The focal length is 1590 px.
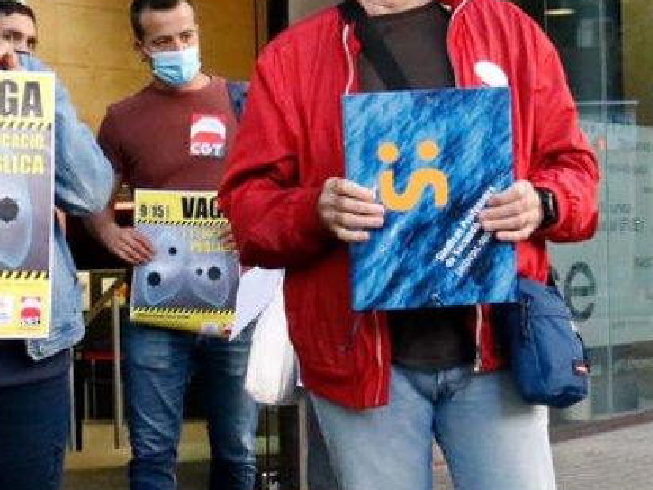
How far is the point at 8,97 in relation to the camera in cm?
320

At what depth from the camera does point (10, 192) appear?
10.5 feet

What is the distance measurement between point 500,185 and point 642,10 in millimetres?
9105

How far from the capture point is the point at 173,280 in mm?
5234

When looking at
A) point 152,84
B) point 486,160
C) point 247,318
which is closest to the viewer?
point 486,160

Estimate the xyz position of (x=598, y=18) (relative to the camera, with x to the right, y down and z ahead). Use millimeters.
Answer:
(1867, -1570, 11194)

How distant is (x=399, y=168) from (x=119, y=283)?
4.55 m

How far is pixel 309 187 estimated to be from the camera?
3.11 m

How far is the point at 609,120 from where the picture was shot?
36.6ft

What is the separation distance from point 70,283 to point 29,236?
16cm

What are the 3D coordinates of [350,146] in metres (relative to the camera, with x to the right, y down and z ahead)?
(0.04, -0.18, 2.97)

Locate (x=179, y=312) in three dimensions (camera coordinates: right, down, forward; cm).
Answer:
(-49, 22, 525)

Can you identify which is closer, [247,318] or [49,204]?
[49,204]

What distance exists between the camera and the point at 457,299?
296 cm

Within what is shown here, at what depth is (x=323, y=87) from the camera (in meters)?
3.19

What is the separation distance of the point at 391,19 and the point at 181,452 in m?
6.59

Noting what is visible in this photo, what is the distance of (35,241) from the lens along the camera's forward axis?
10.5ft

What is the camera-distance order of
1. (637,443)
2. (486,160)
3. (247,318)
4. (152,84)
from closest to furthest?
1. (486,160)
2. (247,318)
3. (152,84)
4. (637,443)

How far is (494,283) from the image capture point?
2.96 m

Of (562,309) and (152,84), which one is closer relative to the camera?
(562,309)

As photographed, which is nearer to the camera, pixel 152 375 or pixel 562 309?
pixel 562 309

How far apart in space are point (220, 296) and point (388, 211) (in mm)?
2417

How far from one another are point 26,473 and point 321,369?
0.63m
